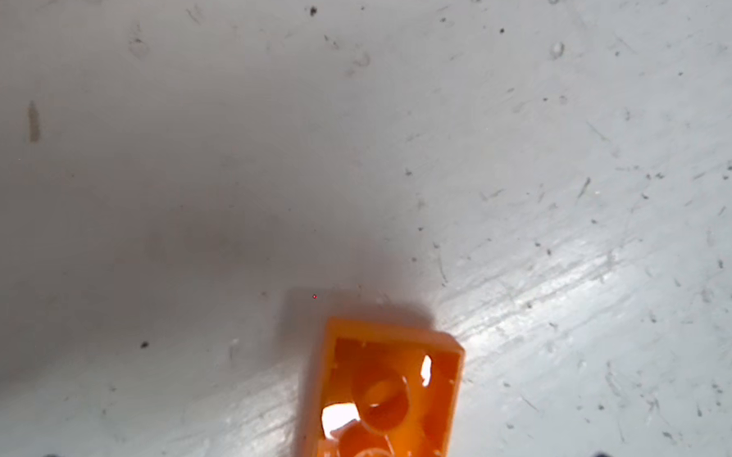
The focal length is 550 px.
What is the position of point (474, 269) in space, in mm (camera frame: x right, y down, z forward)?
(27, 9, 145)

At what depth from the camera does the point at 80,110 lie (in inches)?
4.68

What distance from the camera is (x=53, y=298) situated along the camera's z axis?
0.126 meters

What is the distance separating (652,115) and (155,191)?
12.6cm

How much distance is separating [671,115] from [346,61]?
8.6cm

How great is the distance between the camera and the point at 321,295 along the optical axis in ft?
0.454

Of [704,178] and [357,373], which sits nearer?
[357,373]

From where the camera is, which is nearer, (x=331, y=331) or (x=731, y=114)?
(x=331, y=331)

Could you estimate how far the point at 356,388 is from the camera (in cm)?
13.3

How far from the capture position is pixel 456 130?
0.137 m

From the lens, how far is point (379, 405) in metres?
0.135

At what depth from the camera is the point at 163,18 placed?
118mm

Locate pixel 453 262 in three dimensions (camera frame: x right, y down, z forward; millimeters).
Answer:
(21, 7, 143)

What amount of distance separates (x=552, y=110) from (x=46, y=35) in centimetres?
12.1

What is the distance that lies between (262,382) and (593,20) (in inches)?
4.62

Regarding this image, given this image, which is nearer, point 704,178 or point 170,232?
point 170,232

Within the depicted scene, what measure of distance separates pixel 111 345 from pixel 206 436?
0.032 meters

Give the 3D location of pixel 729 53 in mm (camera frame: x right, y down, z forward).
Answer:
(93, -43, 147)

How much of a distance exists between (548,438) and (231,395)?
85 millimetres

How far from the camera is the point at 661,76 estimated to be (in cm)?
14.4

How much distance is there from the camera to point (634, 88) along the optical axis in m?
0.144
